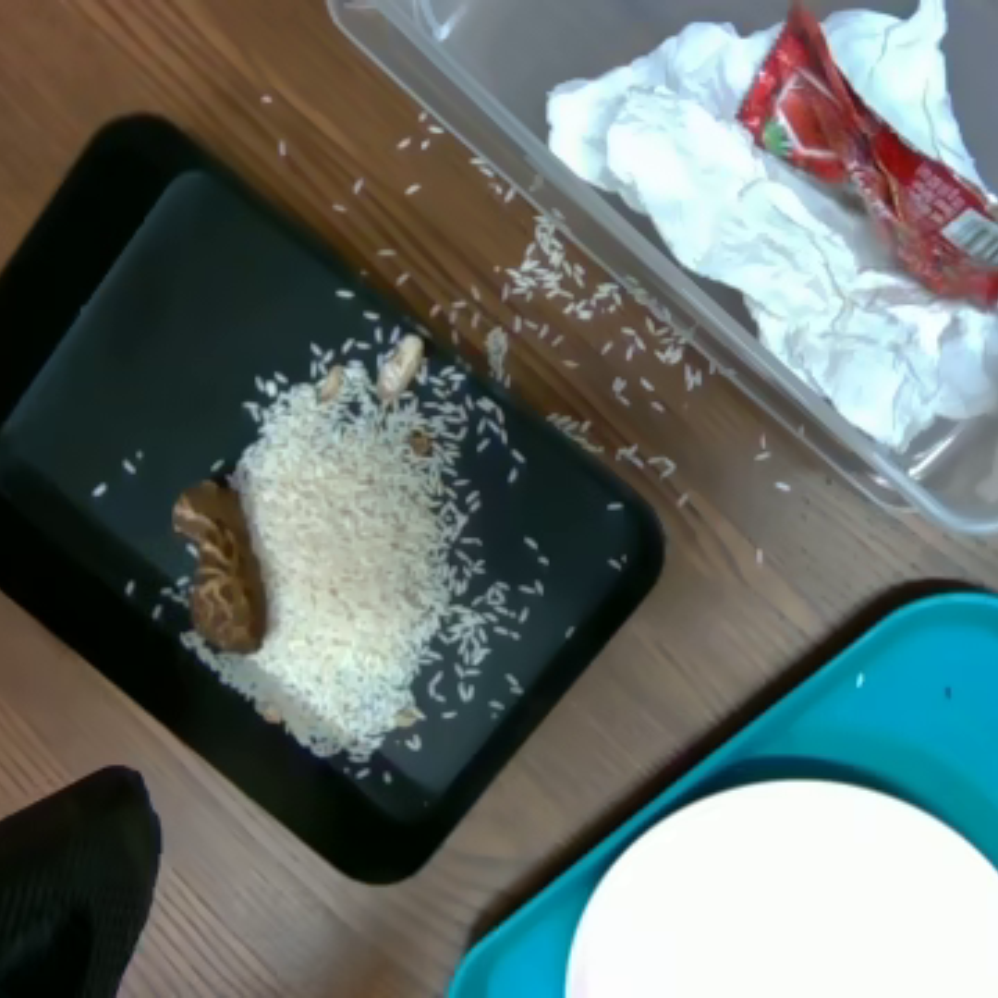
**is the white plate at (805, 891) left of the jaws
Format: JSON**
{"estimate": false}

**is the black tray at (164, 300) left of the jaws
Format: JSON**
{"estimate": true}

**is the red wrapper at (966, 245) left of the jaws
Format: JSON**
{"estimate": false}

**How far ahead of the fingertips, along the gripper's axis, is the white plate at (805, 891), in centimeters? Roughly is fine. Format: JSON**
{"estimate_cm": 19}

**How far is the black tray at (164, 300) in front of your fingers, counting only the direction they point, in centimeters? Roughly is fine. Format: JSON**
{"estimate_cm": 30}

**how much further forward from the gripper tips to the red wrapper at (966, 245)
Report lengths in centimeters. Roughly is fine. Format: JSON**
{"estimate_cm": 24}

